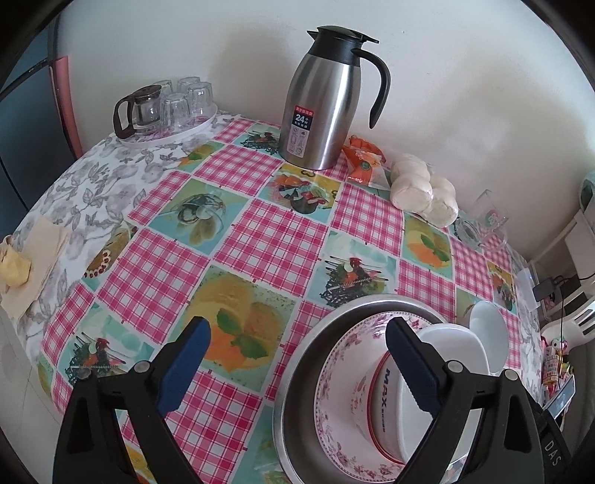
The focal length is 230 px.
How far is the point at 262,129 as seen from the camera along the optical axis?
47.6 centimetres

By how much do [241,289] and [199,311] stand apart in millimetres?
58

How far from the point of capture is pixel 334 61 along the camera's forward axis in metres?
0.257

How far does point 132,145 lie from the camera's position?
37.6cm

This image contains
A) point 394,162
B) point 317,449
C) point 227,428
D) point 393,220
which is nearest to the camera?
point 317,449

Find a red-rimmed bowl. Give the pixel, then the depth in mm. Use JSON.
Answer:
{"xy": [383, 394], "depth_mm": 124}

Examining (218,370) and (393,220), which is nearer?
(218,370)

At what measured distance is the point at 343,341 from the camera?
19.5cm

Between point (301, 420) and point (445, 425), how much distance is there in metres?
0.152

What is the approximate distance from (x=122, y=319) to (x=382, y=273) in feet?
1.174

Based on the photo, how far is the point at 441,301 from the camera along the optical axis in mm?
311

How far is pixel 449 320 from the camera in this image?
0.294m

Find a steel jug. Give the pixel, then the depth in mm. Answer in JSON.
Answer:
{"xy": [327, 100], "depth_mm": 308}

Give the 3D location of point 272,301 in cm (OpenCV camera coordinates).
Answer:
(-2.9, 5.4, 26.6)

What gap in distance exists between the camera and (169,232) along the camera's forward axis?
287mm

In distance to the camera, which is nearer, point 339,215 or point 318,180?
point 339,215

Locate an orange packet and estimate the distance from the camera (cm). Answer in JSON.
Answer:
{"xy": [362, 159], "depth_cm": 39.6}

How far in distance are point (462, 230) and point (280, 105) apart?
1.715 ft

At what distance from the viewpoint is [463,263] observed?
0.365 m

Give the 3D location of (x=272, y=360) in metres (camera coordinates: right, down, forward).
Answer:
(-0.026, 0.113, 0.228)
